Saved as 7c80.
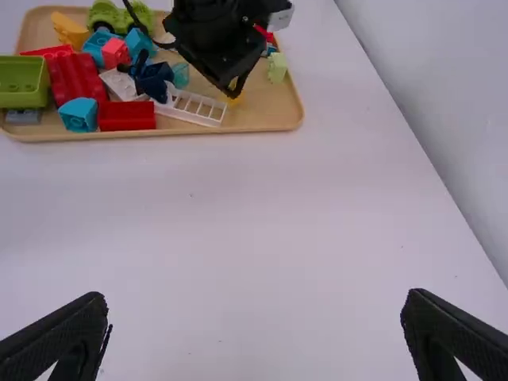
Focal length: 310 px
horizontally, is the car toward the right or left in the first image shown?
left
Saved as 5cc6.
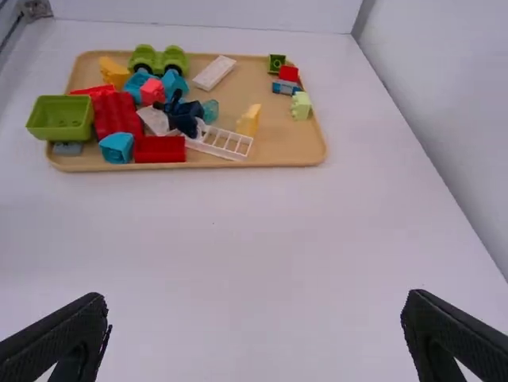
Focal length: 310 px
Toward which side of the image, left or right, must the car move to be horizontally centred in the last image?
right
